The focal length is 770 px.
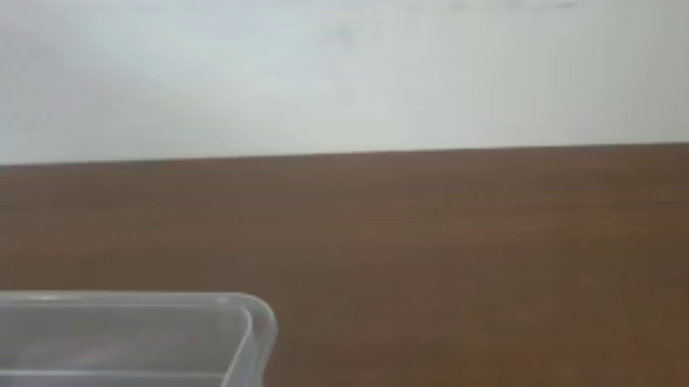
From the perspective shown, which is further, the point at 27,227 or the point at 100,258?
the point at 27,227

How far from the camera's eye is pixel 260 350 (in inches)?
10.51

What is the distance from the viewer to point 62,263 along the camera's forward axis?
528mm

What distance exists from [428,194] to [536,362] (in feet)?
0.669

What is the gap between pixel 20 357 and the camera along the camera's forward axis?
1.039 feet

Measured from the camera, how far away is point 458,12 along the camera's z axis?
0.573 m

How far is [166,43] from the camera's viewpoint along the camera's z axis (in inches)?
24.47

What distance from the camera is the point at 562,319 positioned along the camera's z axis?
407 mm

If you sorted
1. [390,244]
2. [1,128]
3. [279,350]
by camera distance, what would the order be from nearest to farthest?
[279,350], [390,244], [1,128]

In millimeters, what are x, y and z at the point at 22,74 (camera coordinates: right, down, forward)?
(-251, -93, 653)

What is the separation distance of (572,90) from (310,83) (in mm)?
206

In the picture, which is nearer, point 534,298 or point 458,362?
point 458,362

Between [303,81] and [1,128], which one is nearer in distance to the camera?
[303,81]

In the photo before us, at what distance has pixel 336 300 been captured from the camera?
0.451 m

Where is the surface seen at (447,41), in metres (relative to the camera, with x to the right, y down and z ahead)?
(0.080, -0.116, 0.584)

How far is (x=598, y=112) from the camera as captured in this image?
59.2 cm

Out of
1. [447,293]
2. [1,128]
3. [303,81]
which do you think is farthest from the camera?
[1,128]

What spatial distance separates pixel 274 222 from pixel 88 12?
0.735ft

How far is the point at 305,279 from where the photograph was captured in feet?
1.563

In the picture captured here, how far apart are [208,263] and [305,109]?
17.5cm

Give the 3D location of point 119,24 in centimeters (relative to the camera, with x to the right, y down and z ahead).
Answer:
(-16.8, -12.8, 62.0)

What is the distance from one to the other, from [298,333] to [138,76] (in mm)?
303

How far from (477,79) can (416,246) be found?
6.63 inches
